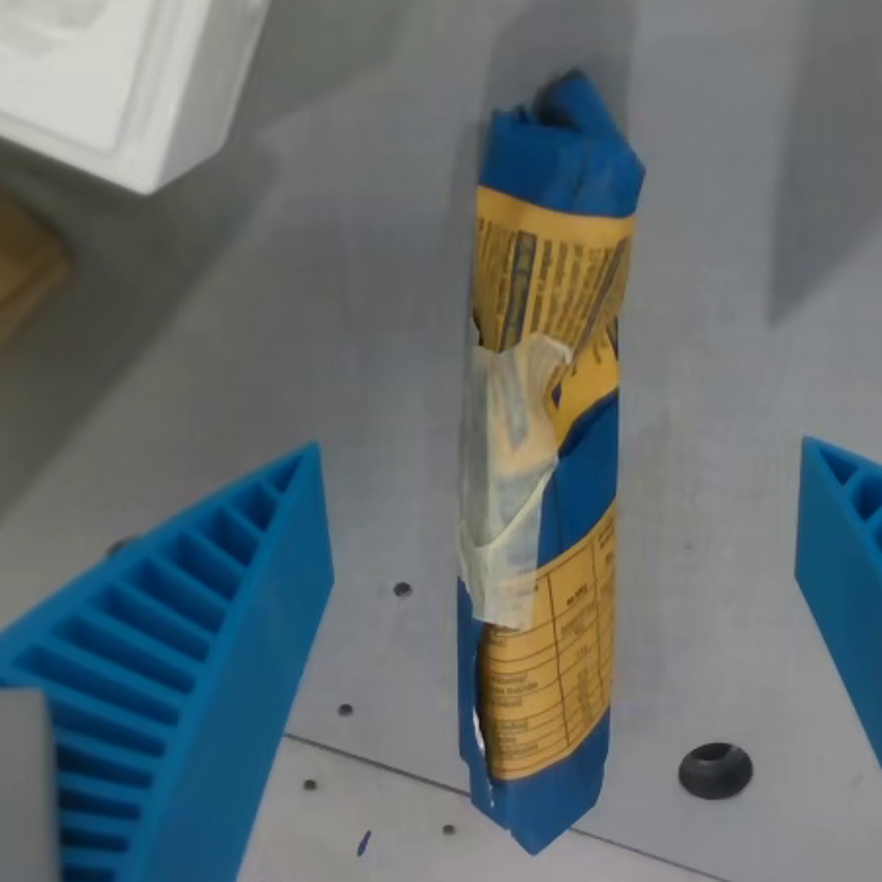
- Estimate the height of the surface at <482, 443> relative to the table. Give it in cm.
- It's 3.4 cm up.
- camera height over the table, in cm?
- It's 22.0 cm up.
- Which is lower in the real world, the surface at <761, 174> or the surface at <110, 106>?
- The surface at <761, 174> is lower.
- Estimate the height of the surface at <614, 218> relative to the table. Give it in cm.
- Its height is 3.6 cm.
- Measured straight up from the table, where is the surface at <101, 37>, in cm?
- It's 4.7 cm up.
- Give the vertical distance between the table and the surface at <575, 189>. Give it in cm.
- It's 3.6 cm up.
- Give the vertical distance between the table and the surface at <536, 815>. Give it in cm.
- Its height is 3.6 cm.
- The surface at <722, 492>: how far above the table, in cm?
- It's 0.0 cm up.
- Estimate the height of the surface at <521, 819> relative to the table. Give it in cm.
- It's 3.7 cm up.
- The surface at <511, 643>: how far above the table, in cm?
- Its height is 3.7 cm.
